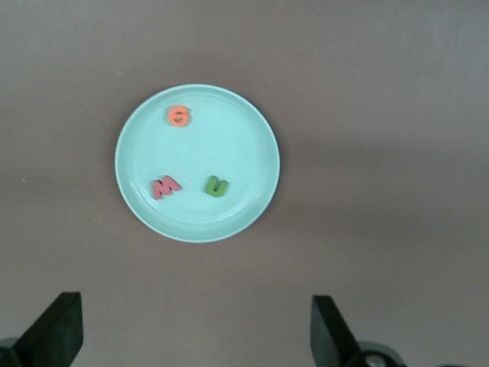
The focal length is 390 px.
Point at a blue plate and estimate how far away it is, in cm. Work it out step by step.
Position in the image: (224, 142)
Edge pixels: (115, 163), (279, 163)
Apparent size = 279 - 115 = 164 px
Real size ≈ 19.7 cm
Depth = focal length * real size / apparent size = 390 * 19.7 / 164 = 46.8 cm
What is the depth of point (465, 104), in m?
0.483
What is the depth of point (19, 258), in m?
0.529
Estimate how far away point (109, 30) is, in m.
0.456
